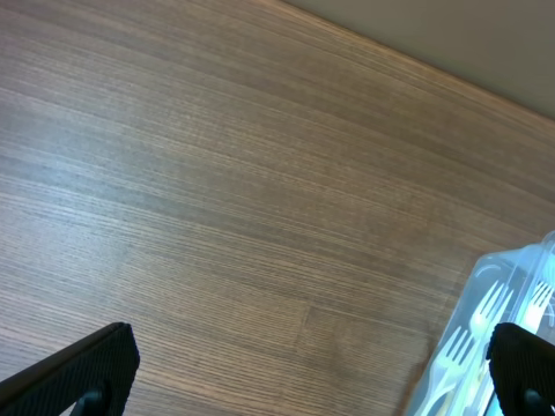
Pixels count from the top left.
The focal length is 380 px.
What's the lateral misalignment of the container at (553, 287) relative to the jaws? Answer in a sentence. It's 9.7 inches to the right.
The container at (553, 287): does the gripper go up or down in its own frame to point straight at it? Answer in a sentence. Move down.
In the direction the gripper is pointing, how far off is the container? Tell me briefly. Around 9.5 inches forward.
